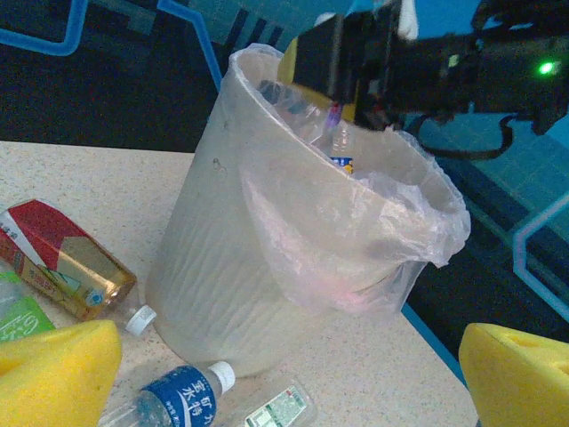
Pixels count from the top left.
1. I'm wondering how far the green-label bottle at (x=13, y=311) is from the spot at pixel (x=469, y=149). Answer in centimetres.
72.1 cm
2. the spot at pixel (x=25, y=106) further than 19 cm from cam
yep
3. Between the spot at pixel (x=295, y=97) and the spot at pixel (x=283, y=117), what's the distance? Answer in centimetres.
2.9 cm
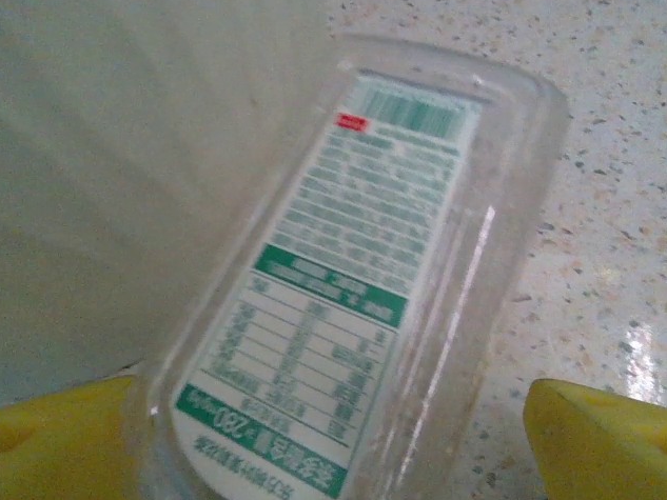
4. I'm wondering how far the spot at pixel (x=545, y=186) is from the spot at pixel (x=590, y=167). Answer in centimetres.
1.7 cm
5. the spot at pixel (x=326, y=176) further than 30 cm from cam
nope
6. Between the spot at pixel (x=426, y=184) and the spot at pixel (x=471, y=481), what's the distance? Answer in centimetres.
8.9 cm
